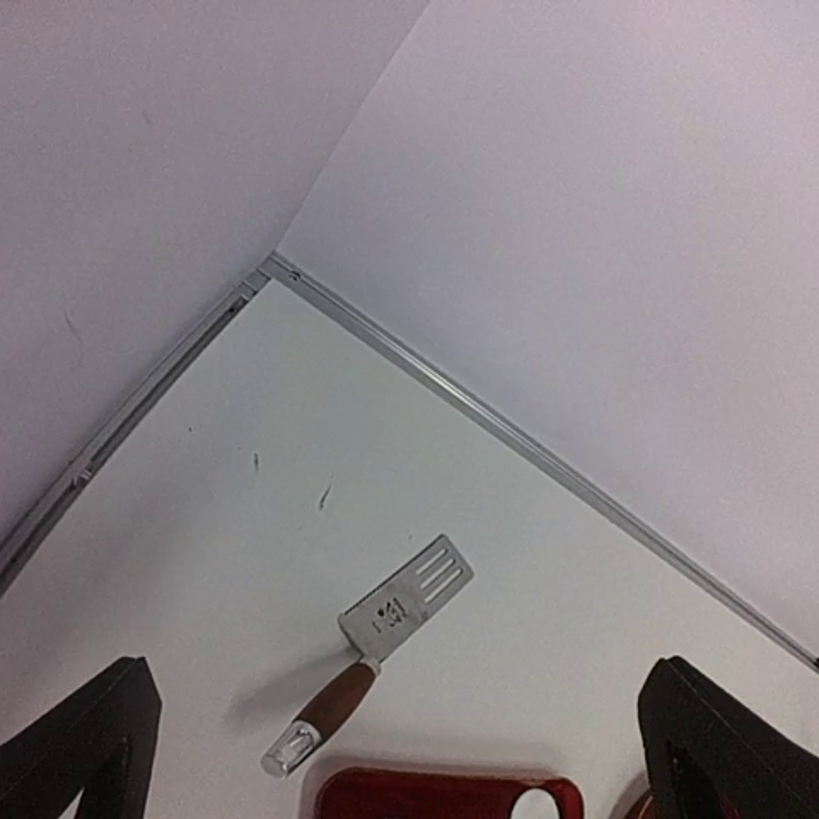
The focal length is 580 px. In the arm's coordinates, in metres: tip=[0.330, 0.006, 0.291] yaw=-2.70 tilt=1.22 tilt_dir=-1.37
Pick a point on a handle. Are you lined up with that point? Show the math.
Handle: at (331, 707)
Going straight down, the gripper lands at: (140, 749)
Offset right in the image ≈ 0.108 m
Offset up in the image ≈ 0.043 m
Image right, in the arm's axes = (cos(yaw), sin(yaw)) = (cos(-2.70), sin(-2.70)) = (-0.904, -0.427)
Image up, in the arm's axes = (-sin(yaw), cos(yaw)) = (0.427, -0.904)
Move = offset right * image right + offset up * image up = 0.108 * (-0.904, -0.427) + 0.043 * (0.427, -0.904) = (-0.079, -0.085) m
New position = tip + move = (0.330, 0.006) + (-0.079, -0.085) = (0.251, -0.079) m
Distance to move = sqrt((-0.079)^2 + (-0.085)^2) = 0.116 m
Lined up (within 0.02 m)? 0.116 >= 0.02, so no
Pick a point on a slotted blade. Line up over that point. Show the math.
Slotted blade: at (418, 589)
Going straight down, the gripper lands at: (140, 749)
Offset right in the image ≈ 0.200 m
Offset up in the image ≈ 0.159 m
Image right, in the arm's axes = (cos(yaw), sin(yaw)) = (cos(-2.70), sin(-2.70)) = (-0.904, -0.427)
Image up, in the arm's axes = (-sin(yaw), cos(yaw)) = (0.427, -0.904)
Move = offset right * image right + offset up * image up = 0.200 * (-0.904, -0.427) + 0.159 * (0.427, -0.904) = (-0.113, -0.229) m
New position = tip + move = (0.330, 0.006) + (-0.113, -0.229) = (0.217, -0.223) m
Distance to move = sqrt((-0.113)^2 + (-0.229)^2) = 0.255 m
Already lined up (within 0.02 m)? 0.255 >= 0.02, so no
